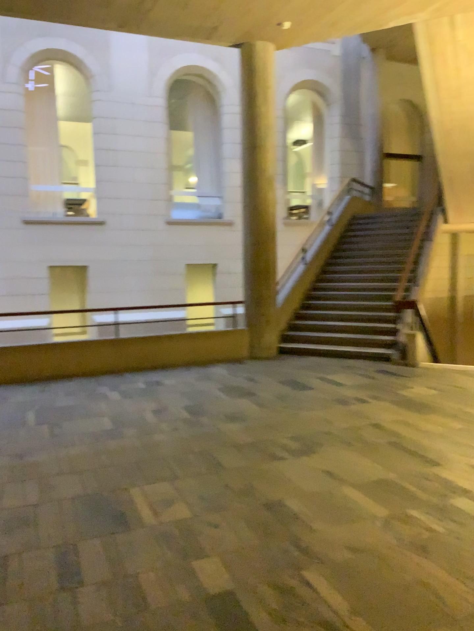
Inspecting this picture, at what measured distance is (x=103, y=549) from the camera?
2.84 metres

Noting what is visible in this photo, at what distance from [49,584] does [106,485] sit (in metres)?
1.11

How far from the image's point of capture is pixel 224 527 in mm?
3062

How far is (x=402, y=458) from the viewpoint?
4.07 meters

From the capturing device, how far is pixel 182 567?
2.67 meters

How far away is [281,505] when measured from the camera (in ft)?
10.9

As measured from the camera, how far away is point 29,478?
12.5 feet

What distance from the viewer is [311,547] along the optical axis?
2832mm

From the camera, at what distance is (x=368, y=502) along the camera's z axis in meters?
3.35

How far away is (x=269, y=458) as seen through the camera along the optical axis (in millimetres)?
4121

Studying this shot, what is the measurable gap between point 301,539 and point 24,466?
2269mm

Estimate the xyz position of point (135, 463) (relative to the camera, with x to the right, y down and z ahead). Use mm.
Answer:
(-769, 1190, 4055)

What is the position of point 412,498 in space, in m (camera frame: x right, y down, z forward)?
(1.14, 1.23, 3.42)

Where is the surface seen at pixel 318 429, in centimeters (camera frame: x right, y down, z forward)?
(74, 108, 475)
